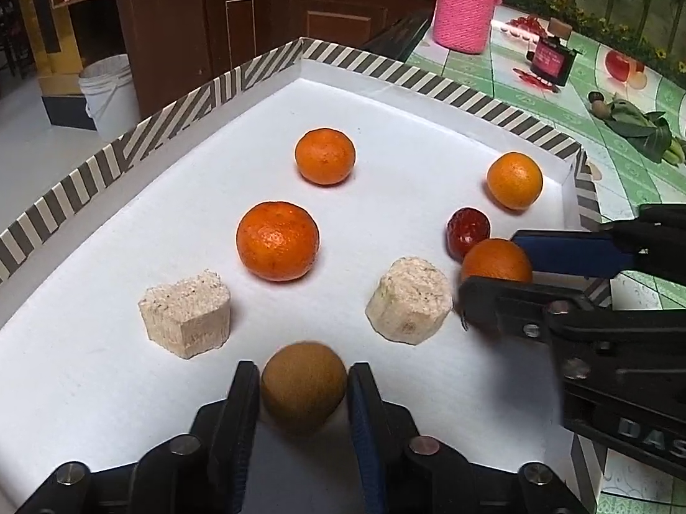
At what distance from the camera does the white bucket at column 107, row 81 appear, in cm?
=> 137.3
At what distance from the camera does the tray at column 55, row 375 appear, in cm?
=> 12.3
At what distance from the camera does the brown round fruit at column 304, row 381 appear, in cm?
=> 10.7
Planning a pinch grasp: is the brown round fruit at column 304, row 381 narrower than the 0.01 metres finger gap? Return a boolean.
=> False
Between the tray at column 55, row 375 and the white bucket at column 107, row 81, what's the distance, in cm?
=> 174.1
